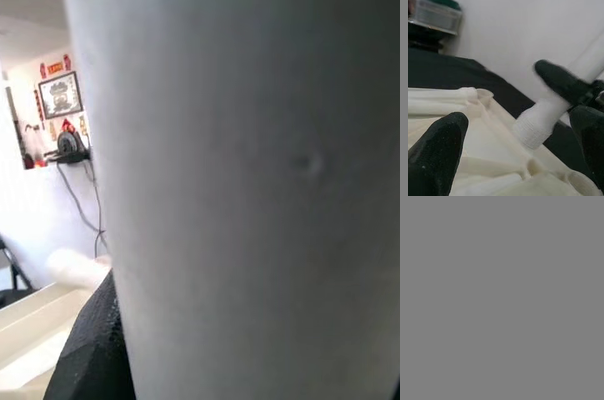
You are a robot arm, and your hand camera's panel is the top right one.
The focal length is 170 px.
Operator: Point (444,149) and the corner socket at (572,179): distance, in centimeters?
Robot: 31.1
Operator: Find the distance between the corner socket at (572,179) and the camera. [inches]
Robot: 12.1
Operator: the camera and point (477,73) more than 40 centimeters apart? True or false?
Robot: true
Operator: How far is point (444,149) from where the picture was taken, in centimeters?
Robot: 6.9
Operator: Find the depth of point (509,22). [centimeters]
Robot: 80.9
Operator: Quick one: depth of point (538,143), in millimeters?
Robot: 215
